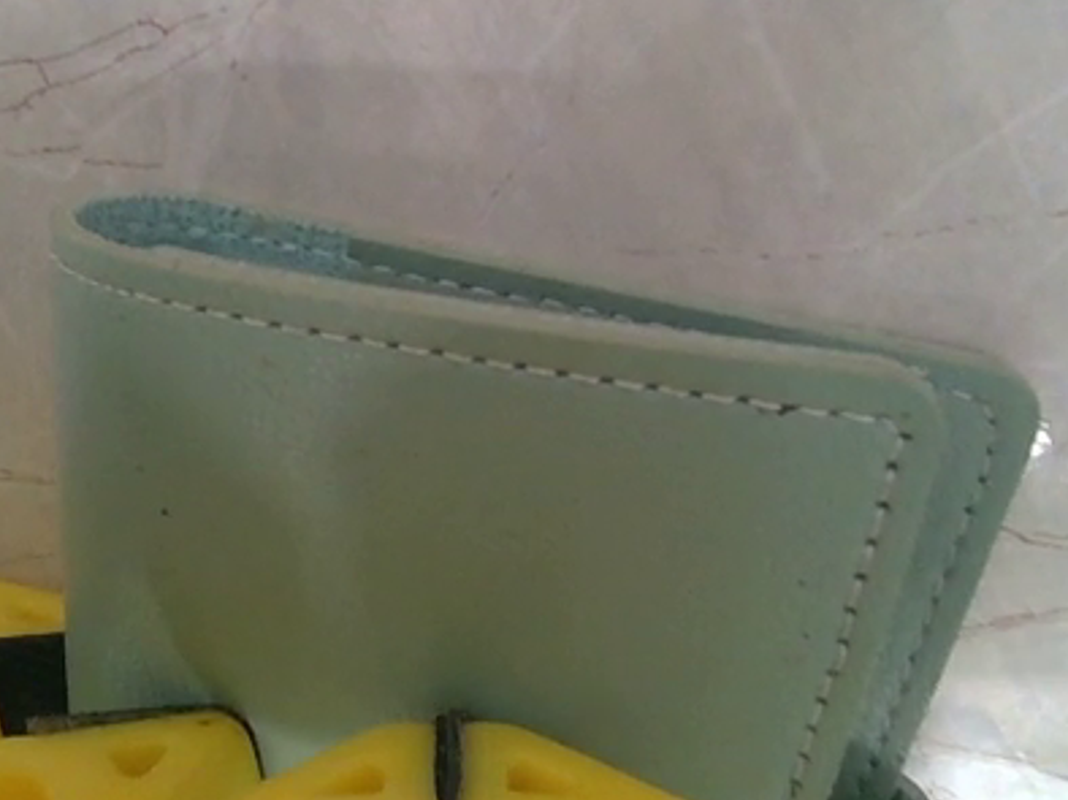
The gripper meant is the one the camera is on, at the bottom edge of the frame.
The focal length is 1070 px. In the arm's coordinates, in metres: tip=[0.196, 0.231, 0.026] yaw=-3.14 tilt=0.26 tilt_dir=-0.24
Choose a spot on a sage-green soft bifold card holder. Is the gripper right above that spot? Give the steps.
Sage-green soft bifold card holder: at (380, 484)
Where the gripper would land: (493, 649)
Gap right in the picture ≈ -0.005 m
Gap up in the picture ≈ 0.028 m
Picture right, in the arm's axes = (cos(yaw), sin(yaw)) = (cos(-3.14), sin(-3.14)) = (-1.000, -0.002)
Picture up, in the arm's axes = (-sin(yaw), cos(yaw)) = (0.002, -1.000)
Move = gap right * picture right + gap up * picture up = -0.005 * (-1.000, -0.002) + 0.028 * (0.002, -1.000) = (0.005, -0.028) m
New position = tip + move = (0.196, 0.231) + (0.005, -0.028) = (0.201, 0.203) m
Length of the move = sqrt(0.005^2 + (-0.028)^2) = 0.028 m
Lined up (within 0.02 m)? 0.028 >= 0.02, so no
